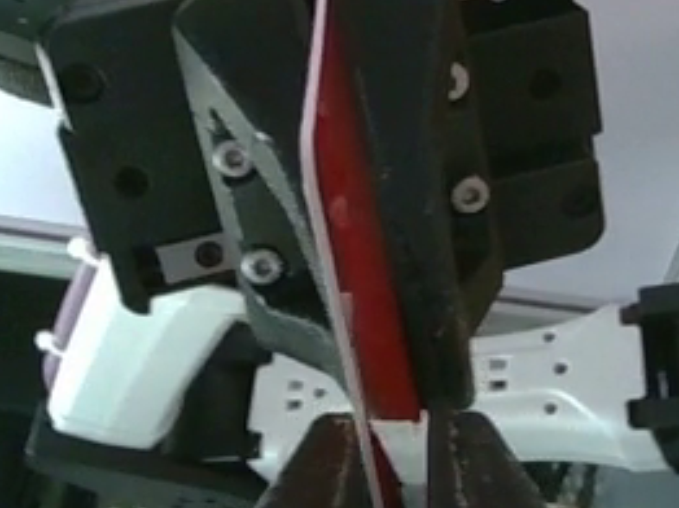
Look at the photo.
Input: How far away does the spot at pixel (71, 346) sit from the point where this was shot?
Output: The camera sees the spot at pixel (71, 346) at a depth of 46.3 cm.
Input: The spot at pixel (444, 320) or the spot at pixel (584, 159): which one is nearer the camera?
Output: Of the spot at pixel (444, 320) and the spot at pixel (584, 159), the shallower in depth is the spot at pixel (444, 320).
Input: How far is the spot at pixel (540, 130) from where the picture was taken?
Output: From the lens, the spot at pixel (540, 130) is about 20.1 cm away.
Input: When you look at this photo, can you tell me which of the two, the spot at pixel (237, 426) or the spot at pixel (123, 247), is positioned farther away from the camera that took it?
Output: Ranking the spot at pixel (237, 426) and the spot at pixel (123, 247) by depth, the farther comes out as the spot at pixel (237, 426).
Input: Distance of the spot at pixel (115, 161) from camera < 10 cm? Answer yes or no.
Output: No.
